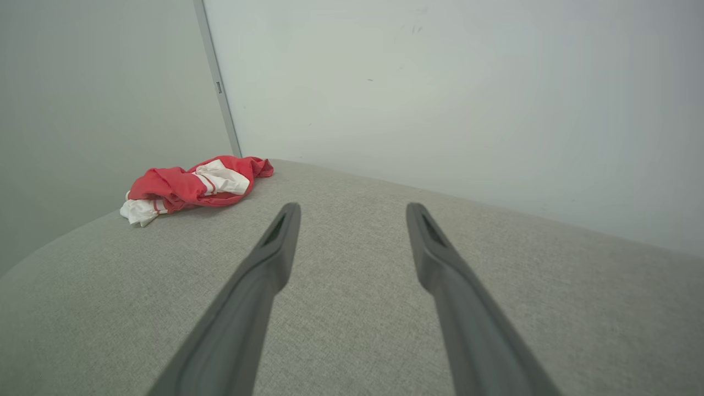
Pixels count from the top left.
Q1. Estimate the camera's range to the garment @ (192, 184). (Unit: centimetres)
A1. The garment @ (192, 184) sits about 38.3 cm away.

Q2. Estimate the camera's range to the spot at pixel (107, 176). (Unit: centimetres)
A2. The spot at pixel (107, 176) sits about 70.3 cm away.

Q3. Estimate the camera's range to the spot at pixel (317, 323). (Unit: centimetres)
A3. The spot at pixel (317, 323) sits about 22.4 cm away.

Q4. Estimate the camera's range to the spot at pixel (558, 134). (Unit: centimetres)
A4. The spot at pixel (558, 134) sits about 43.7 cm away.

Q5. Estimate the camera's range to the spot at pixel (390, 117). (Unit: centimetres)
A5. The spot at pixel (390, 117) sits about 60.4 cm away.

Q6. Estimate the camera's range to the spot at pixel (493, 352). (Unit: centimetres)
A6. The spot at pixel (493, 352) sits about 5.5 cm away.

